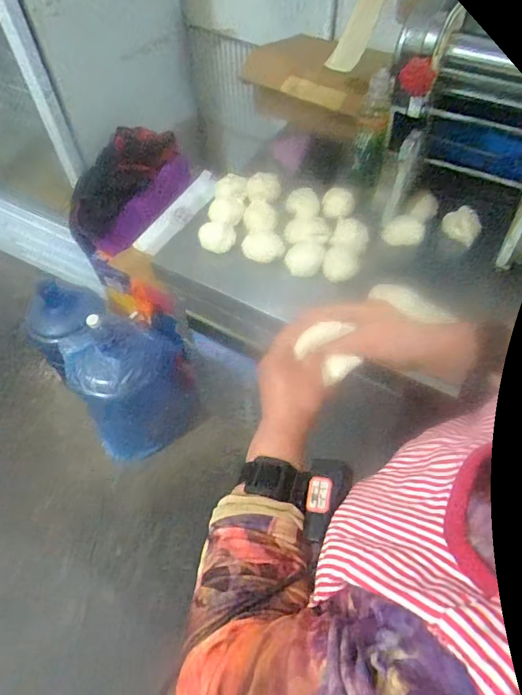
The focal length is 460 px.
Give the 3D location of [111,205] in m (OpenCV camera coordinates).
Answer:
(-0.425, -0.404, 1.303)

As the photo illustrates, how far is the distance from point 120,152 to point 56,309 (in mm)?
494

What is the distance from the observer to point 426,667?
0.183 m

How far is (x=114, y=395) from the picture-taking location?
1.217 m

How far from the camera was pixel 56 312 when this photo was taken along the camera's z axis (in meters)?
1.374

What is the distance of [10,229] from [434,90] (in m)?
1.570

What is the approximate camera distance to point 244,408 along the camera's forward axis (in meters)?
1.171

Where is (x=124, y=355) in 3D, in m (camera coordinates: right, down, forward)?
(-0.351, 0.020, 1.174)

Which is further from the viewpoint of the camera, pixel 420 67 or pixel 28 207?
pixel 28 207

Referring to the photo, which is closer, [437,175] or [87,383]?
[437,175]

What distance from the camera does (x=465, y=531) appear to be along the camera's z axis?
0.243 m

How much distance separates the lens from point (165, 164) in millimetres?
1317

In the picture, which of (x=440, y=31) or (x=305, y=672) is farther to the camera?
(x=440, y=31)

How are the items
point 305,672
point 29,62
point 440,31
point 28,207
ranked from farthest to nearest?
point 28,207, point 29,62, point 440,31, point 305,672

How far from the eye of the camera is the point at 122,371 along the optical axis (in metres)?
1.179

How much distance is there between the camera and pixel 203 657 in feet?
0.984

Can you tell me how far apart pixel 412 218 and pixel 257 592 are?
2.425ft

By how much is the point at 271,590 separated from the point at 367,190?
0.760 m

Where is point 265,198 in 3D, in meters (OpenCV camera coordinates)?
(0.009, -0.303, 0.933)

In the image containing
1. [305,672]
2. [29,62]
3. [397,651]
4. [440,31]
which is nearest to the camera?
[397,651]

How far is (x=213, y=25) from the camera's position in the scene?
1.262 metres

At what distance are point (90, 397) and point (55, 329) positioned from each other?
0.283 m

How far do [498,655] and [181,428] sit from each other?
1250 millimetres
